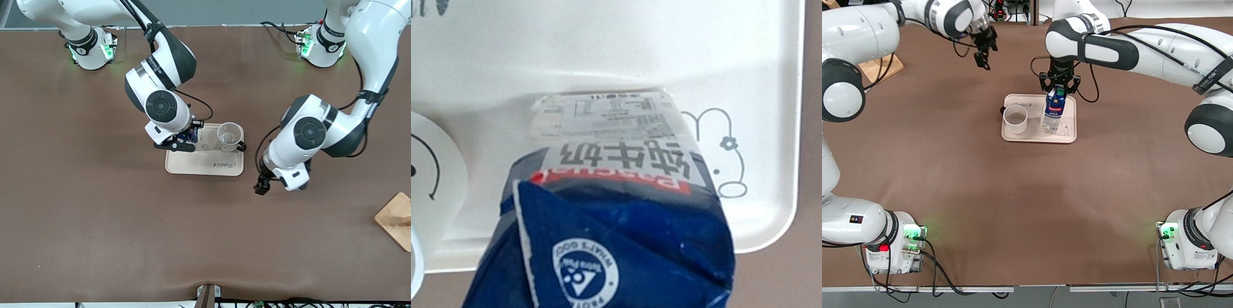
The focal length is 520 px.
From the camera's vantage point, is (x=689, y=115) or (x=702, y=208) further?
(x=689, y=115)

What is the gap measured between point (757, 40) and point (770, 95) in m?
0.034

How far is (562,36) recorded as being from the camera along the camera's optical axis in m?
0.291

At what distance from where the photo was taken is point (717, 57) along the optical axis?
0.290 m

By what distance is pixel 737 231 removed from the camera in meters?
0.336

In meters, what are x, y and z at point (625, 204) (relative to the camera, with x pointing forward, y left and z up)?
(0.135, -0.002, -0.013)

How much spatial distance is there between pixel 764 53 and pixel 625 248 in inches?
7.73

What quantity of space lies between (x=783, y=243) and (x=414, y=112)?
0.251 meters

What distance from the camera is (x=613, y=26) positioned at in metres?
0.286

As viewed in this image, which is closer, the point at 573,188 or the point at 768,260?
the point at 573,188

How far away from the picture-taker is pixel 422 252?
24.8cm

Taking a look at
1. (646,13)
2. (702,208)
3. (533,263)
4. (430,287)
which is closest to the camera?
(533,263)

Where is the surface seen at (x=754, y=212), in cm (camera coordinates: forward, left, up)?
(33.1, -9.0, -3.8)

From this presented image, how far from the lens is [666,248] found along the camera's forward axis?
131mm

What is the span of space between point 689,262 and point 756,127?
19.5cm

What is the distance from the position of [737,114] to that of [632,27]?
0.080m

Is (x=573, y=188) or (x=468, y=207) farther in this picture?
(x=468, y=207)

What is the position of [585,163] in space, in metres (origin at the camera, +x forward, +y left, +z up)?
(0.168, 0.010, -0.003)

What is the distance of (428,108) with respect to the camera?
12.43 inches

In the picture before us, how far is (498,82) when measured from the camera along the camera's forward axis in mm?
305

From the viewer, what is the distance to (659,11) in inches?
11.06

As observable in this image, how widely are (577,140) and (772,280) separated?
222mm

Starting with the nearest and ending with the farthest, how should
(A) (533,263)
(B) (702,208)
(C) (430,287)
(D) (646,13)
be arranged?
(A) (533,263), (B) (702,208), (D) (646,13), (C) (430,287)
